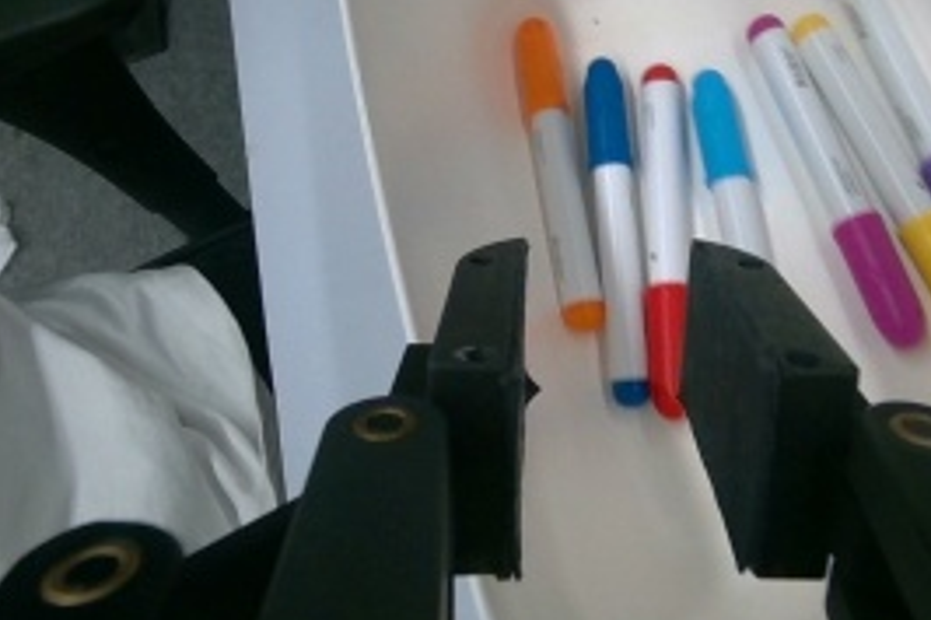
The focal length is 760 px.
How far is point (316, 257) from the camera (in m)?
0.332
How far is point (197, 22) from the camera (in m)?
1.288
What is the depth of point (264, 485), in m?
0.390
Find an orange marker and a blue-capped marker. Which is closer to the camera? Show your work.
Orange marker: pixel (540, 64), depth ≈ 30.5 cm
Blue-capped marker: pixel (621, 278), depth ≈ 27.6 cm
Depths: 27.6 < 30.5
Closer to the camera: blue-capped marker
